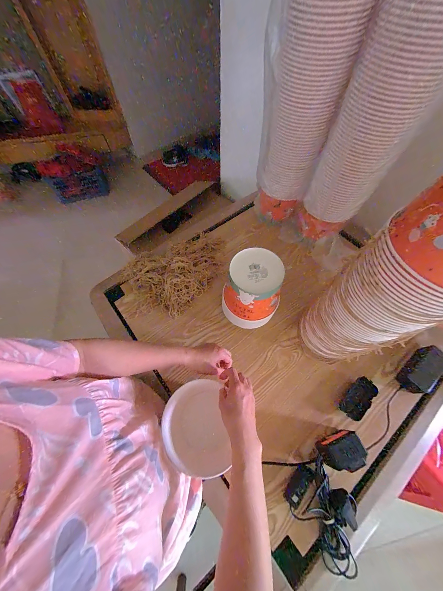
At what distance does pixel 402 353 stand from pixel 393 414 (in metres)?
0.163

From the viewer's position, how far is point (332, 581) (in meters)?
0.401

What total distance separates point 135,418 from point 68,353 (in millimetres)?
162

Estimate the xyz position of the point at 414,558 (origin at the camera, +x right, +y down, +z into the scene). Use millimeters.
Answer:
(786, 1068, 859)

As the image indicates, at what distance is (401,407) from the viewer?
20.86 inches

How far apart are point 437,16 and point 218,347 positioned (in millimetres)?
648

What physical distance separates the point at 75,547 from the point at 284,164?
0.788m

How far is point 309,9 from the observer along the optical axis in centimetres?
36.5

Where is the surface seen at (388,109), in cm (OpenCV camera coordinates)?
(33.4, -37.2, 42.4)

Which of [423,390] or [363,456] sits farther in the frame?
[423,390]

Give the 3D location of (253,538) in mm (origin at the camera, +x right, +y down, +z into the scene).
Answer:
(42, 317, 277)

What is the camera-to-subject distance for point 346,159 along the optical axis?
52.2cm

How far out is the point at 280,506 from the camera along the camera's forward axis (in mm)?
447

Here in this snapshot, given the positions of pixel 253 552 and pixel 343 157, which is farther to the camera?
pixel 343 157

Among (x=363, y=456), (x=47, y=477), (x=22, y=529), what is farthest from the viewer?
(x=363, y=456)

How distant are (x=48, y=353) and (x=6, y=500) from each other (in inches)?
7.10

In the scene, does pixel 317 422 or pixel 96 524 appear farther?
pixel 317 422

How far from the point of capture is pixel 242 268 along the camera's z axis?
50.1 cm

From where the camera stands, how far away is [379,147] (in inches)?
18.75

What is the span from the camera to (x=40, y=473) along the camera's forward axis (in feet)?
0.649

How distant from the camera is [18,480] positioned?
0.184 m

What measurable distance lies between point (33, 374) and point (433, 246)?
514 mm

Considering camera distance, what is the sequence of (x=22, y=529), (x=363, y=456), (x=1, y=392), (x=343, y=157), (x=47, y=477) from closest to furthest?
(x=22, y=529), (x=47, y=477), (x=1, y=392), (x=363, y=456), (x=343, y=157)
